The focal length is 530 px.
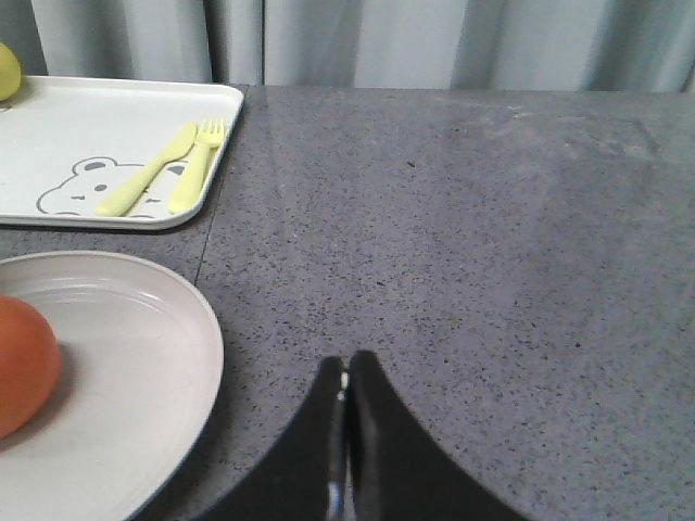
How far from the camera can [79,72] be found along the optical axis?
2.059 feet

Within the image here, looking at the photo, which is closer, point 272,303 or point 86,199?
point 272,303

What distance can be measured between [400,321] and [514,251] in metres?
0.120

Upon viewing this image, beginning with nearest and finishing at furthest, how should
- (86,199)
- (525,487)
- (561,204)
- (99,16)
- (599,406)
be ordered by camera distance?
(525,487) → (599,406) → (86,199) → (561,204) → (99,16)

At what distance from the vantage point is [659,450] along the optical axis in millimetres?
270

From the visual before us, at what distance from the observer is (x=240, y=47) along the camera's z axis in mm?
622

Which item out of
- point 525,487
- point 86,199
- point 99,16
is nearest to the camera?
point 525,487

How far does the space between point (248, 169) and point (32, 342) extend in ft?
0.849

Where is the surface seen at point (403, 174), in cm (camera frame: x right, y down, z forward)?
(5.4, -6.7, 48.5)

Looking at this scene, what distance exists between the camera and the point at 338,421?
0.280 feet

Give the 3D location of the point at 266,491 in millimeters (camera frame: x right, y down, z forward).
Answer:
(-10, 30, 67)

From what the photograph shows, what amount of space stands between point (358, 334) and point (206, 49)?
17.82 inches

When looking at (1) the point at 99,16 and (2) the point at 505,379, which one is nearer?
(2) the point at 505,379

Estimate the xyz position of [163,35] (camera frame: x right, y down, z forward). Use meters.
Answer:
(-0.204, -0.240, 0.609)

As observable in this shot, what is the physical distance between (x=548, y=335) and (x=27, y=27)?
2.125 feet

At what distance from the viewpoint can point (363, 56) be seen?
0.666 metres

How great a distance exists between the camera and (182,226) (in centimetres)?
40.4

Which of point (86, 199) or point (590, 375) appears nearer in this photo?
point (590, 375)

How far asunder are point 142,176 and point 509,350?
315mm

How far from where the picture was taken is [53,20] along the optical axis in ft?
1.943

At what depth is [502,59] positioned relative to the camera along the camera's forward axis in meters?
0.681

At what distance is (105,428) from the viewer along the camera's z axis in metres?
0.265

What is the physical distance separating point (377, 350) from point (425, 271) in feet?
0.272
